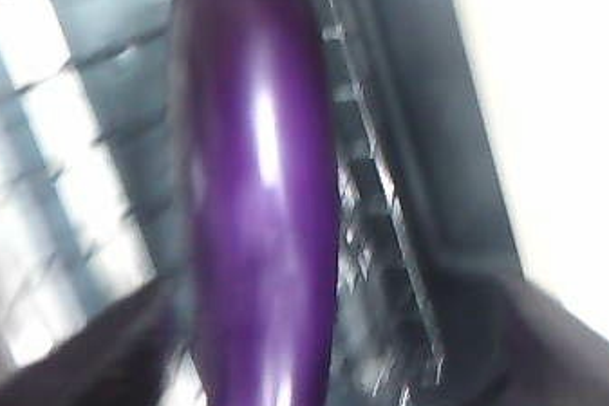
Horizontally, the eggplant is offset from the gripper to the left.
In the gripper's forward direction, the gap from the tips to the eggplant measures 88 millimeters.
